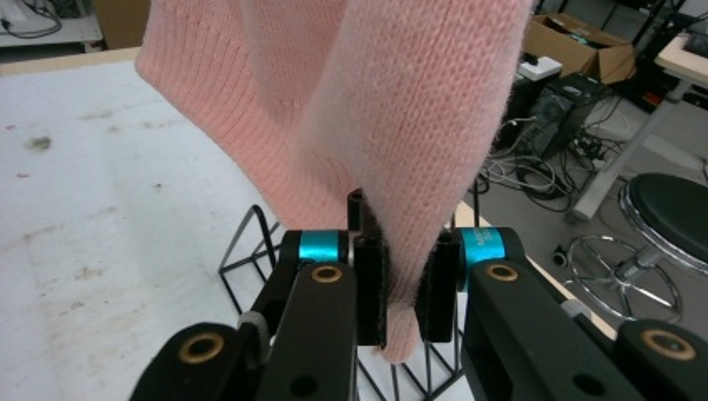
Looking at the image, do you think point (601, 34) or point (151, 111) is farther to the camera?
point (601, 34)

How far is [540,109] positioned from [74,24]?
81.58 inches

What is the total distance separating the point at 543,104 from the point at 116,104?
4.861ft

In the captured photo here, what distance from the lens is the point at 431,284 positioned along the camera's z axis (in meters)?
0.088

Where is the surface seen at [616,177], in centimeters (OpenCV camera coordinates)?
(119.1, -10.5, 162.0)

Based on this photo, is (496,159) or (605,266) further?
(496,159)

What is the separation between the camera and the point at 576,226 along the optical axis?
135.8 centimetres

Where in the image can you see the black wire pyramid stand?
(251,251)

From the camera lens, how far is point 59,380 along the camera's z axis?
0.258 meters

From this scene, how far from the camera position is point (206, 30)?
6.16 inches

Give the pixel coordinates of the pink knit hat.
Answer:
(334, 107)

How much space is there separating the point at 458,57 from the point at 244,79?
5.07 inches

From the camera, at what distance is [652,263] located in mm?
948

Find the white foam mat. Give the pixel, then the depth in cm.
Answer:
(101,192), 38.0 cm

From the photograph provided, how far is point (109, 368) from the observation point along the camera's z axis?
267 millimetres

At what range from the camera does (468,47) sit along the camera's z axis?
6.0cm

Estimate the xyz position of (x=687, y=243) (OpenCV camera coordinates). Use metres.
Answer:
(0.722, 0.091, 0.777)

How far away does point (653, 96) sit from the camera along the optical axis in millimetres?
2162

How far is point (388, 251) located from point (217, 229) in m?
0.316
